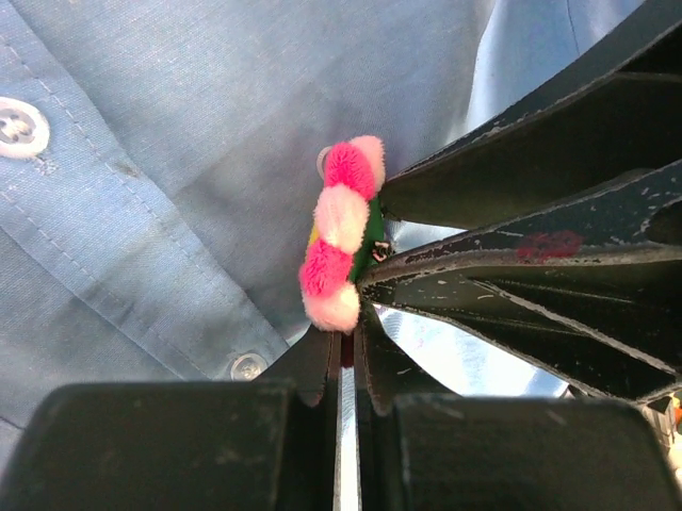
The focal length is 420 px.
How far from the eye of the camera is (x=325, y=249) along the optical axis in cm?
10.2

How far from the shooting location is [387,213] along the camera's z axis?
13.9cm

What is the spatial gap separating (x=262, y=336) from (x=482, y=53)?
13.9 centimetres

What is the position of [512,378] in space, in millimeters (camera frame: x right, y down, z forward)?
(84, 62, 211)

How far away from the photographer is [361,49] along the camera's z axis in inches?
5.10

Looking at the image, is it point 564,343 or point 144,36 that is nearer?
point 144,36

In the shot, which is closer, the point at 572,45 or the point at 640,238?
the point at 640,238

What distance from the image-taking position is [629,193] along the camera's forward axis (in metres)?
0.075

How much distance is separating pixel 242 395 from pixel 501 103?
0.185 metres

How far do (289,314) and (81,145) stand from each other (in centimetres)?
7.6

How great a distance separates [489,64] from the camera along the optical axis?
0.562 feet

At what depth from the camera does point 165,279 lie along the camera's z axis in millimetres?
107

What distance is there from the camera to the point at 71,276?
0.304ft

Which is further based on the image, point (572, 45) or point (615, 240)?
point (572, 45)

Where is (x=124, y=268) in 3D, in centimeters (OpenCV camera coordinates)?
(-5.4, 0.3, 10.0)

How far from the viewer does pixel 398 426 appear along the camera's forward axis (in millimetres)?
33

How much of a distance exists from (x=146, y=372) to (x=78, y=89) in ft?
0.230

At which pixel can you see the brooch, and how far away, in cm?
(341, 228), 10.3 cm
